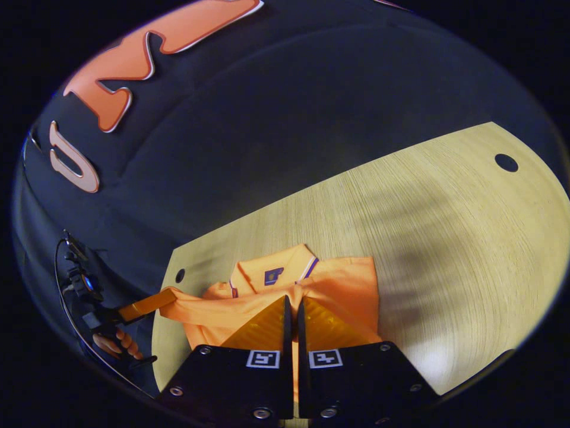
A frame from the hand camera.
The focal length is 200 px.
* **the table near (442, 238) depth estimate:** 17.8 centimetres
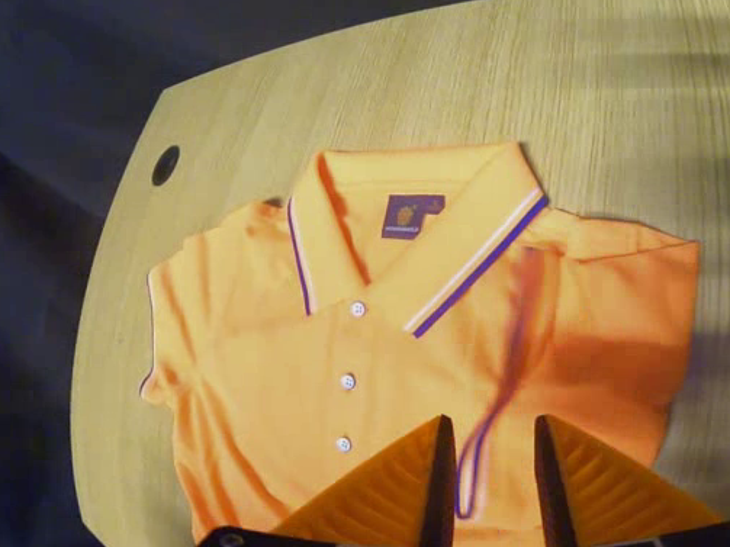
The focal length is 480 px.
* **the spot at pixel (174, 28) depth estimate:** 40.4 centimetres
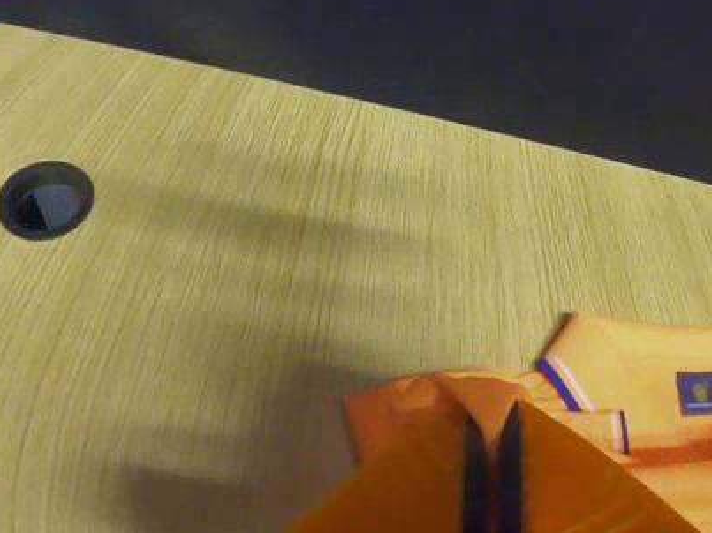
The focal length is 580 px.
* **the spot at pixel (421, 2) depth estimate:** 27.6 centimetres
